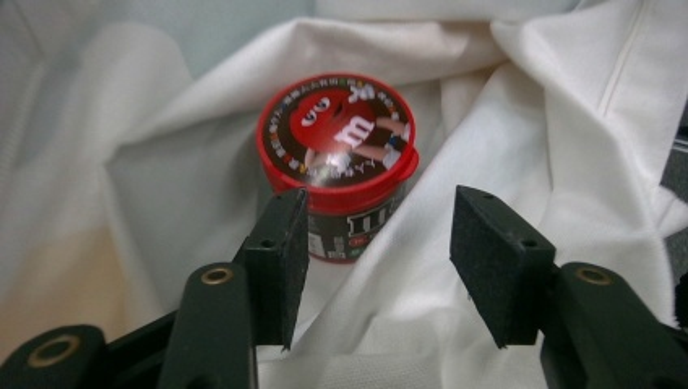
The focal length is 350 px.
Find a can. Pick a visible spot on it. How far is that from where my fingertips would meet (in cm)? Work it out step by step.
Where the fingertips would meet: at (374, 217), depth ≈ 11.4 cm
Can: at (335, 133), depth ≈ 13.6 cm
Ahead = object depth - fingertip depth = 13.6 - 11.4 = 2.2 cm
Right of the fingertips ≈ -1.3 cm
Down from the fingertips ≈ -3.1 cm
Straight-line distance = √(ahead² + right² + down²) = √(2.2² + (-1.3)² + (-3.1)²) = 4.0 cm
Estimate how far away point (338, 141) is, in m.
0.134
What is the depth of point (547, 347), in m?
0.070
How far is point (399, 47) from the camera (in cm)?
20.4
